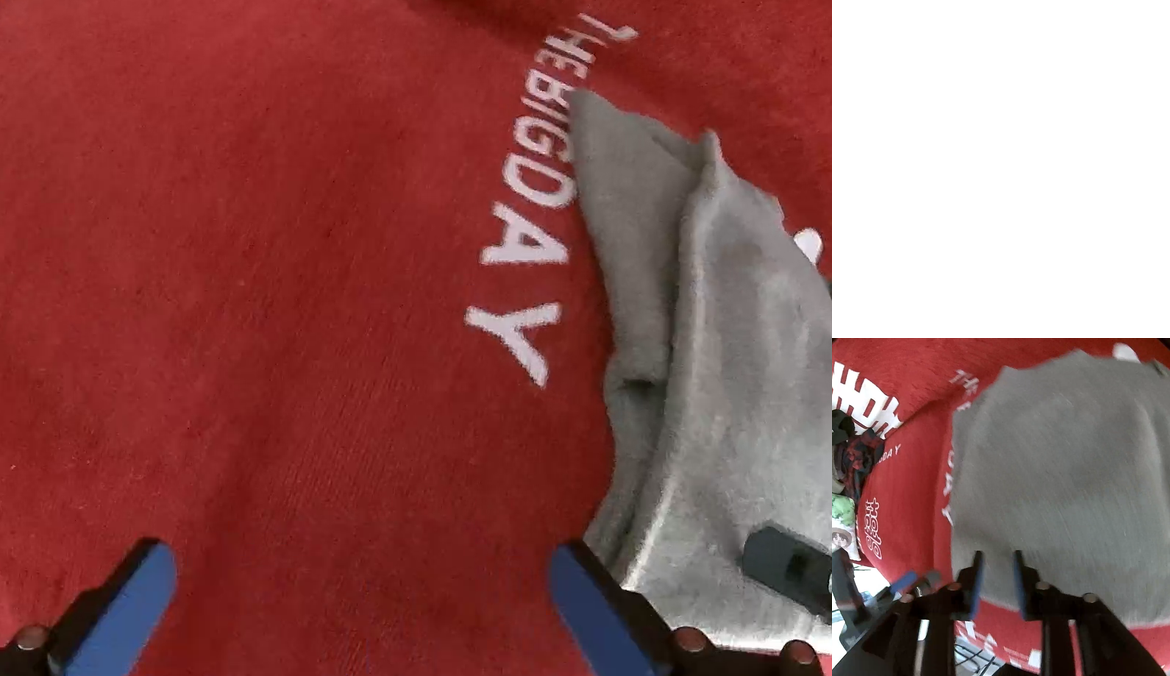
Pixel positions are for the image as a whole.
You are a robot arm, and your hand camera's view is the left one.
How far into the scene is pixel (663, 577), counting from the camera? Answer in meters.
0.13 meters

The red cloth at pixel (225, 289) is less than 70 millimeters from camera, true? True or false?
false

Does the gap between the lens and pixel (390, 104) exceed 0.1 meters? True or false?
true

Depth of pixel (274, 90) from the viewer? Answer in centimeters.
17 centimeters

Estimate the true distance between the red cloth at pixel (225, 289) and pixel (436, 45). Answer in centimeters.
18 centimeters

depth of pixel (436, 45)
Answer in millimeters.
215 millimeters

